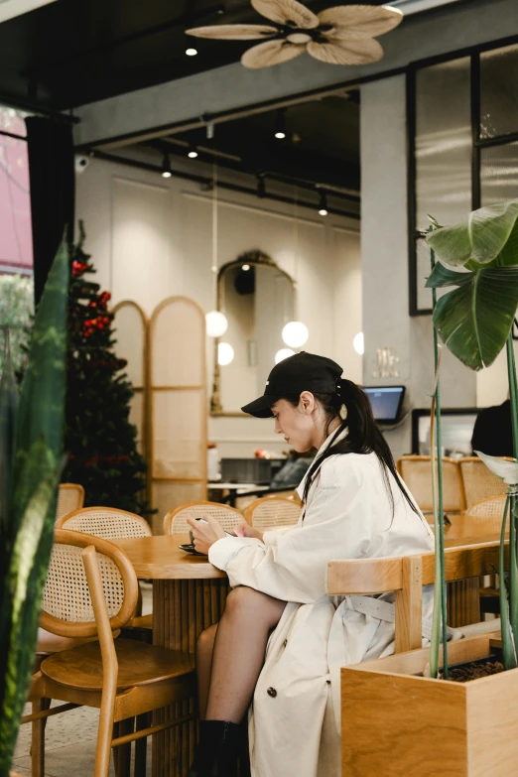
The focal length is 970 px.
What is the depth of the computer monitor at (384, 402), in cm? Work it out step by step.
Edges: (362, 389), (405, 389)
Physical size ~ 30.4 cm
Size in pixels = 405 - 362 = 43 px
Depth = focal length * physical size / size in pixels = 970 * 30.4 / 43 = 685.8 cm
